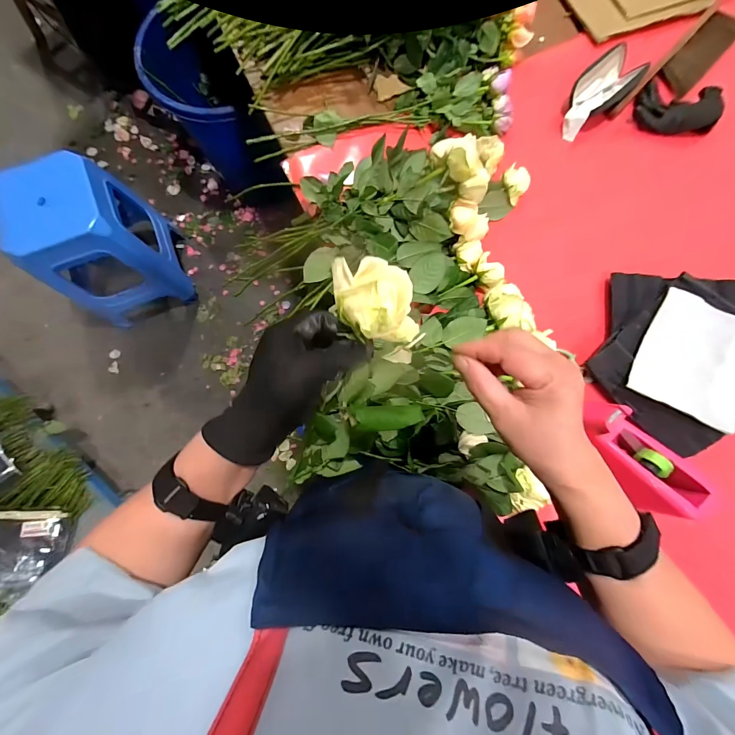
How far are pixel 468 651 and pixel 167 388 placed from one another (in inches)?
59.72

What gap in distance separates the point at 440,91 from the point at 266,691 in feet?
2.87

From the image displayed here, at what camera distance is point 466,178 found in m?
0.53

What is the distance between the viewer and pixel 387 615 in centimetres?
17.3

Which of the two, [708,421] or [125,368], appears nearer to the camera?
[708,421]

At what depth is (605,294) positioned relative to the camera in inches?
25.29

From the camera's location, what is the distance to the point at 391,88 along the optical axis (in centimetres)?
71.2

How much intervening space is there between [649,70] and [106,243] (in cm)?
142.5

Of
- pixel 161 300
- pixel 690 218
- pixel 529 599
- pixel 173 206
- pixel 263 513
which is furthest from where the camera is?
pixel 173 206

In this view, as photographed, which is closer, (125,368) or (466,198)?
(466,198)

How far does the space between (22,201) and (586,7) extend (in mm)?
1495

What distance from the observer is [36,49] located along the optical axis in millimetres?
1702

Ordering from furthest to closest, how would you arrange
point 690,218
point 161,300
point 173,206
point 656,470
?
1. point 173,206
2. point 161,300
3. point 690,218
4. point 656,470

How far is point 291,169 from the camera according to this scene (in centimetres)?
67.0

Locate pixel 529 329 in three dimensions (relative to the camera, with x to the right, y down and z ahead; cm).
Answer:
(24.3, -5.7, 50.3)

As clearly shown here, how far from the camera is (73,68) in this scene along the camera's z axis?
1733 mm

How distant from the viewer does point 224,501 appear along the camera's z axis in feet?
0.94

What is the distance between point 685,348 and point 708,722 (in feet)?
1.91

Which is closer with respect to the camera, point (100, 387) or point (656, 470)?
point (656, 470)

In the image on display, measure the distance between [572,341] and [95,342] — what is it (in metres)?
1.72

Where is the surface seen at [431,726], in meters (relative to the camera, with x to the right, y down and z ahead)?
(0.028, 0.159, 0.148)

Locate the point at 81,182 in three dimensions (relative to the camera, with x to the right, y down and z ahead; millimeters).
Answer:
(-826, -534, 970)

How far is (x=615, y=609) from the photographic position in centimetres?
25.6
